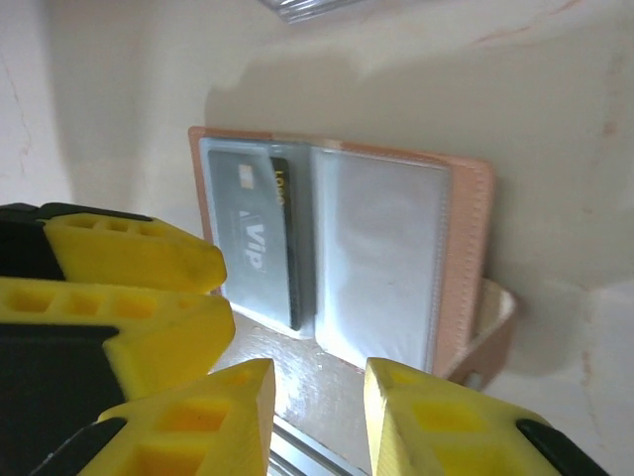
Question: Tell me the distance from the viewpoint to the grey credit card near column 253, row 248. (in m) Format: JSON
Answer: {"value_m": 0.189}

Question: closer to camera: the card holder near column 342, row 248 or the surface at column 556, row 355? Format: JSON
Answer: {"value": "surface at column 556, row 355"}

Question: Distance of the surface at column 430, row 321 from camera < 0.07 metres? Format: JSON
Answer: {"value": false}

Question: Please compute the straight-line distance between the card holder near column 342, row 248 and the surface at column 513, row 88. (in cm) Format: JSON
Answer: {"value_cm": 8.2}

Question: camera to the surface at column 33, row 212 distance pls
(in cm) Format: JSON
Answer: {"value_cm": 14.3}

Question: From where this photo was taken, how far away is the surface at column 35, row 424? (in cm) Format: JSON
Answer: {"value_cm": 8.9}

